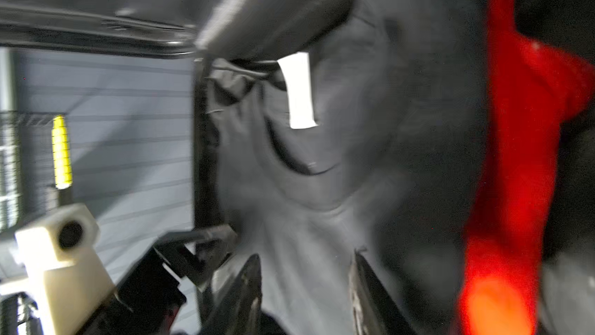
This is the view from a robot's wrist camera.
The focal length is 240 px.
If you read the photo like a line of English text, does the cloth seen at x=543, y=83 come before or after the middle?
after
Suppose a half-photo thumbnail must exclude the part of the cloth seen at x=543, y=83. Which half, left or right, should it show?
left
